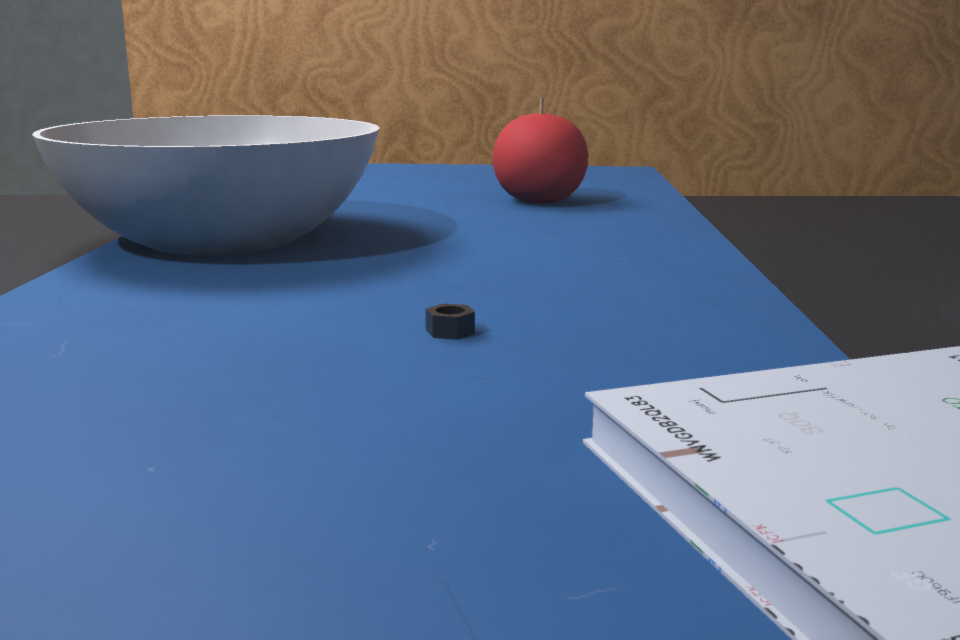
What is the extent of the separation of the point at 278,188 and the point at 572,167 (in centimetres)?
22.0

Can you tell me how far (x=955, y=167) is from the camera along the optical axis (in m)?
1.01

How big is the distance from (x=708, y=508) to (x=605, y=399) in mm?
51

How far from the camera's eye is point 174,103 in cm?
96.6

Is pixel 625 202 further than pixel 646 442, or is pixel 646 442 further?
pixel 625 202

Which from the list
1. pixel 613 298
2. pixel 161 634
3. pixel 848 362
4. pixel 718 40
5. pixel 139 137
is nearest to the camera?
pixel 161 634

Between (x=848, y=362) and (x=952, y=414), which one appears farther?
(x=848, y=362)

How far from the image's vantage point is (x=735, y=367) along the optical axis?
303 mm

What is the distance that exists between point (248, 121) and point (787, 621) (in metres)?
0.46

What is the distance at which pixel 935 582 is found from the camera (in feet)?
0.52

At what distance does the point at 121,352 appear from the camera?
314mm

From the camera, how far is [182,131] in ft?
1.78

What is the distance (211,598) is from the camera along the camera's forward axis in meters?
0.18

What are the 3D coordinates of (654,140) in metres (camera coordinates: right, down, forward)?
(0.187, -0.193, 0.992)

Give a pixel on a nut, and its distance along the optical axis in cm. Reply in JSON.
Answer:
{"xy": [450, 321], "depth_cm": 32.8}

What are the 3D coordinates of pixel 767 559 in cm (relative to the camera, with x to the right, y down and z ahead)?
(5.4, 4.5, 17.4)

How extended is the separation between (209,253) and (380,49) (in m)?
0.56

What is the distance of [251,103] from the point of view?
0.97m
